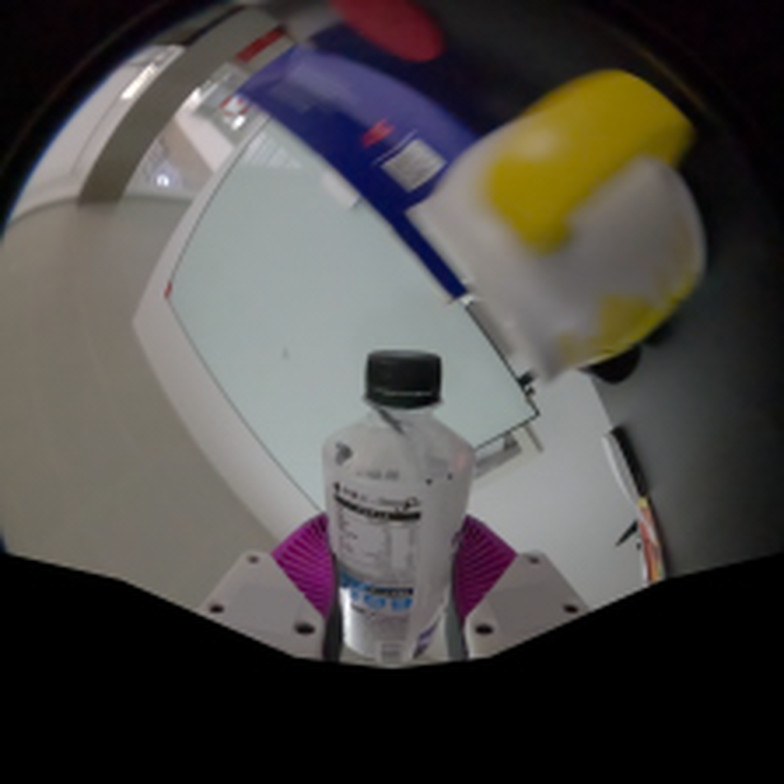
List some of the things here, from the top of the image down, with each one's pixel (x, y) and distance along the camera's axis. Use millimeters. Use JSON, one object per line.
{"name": "red object", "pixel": [376, 134], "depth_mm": 183}
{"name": "whiteboard", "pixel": [288, 281], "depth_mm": 812}

